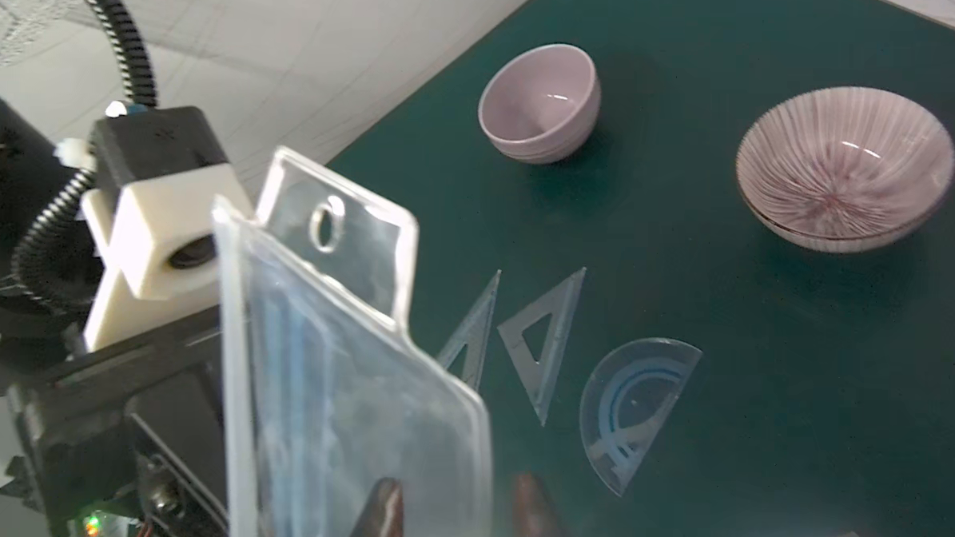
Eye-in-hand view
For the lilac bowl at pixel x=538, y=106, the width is 4.5 in.
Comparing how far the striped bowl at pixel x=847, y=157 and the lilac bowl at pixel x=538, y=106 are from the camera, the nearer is the striped bowl.
